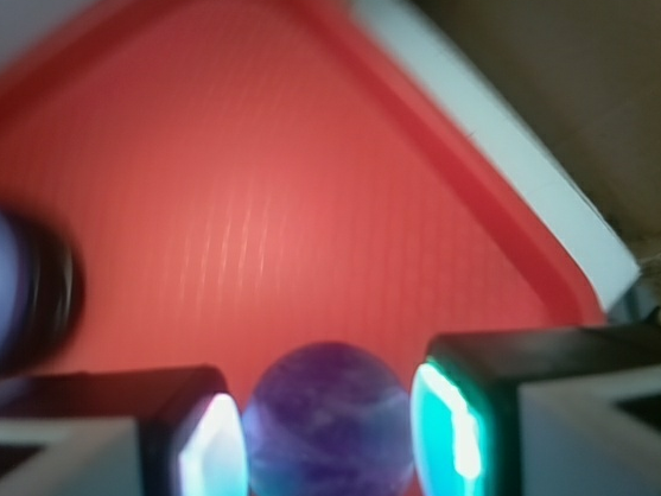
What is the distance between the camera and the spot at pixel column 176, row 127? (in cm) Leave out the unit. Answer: 22.1
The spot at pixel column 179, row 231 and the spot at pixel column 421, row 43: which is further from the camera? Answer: spot at pixel column 421, row 43
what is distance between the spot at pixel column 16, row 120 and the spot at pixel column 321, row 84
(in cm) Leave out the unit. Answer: 18.0
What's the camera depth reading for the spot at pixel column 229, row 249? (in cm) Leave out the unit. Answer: 21.4
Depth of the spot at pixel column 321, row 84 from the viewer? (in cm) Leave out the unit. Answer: 23.3
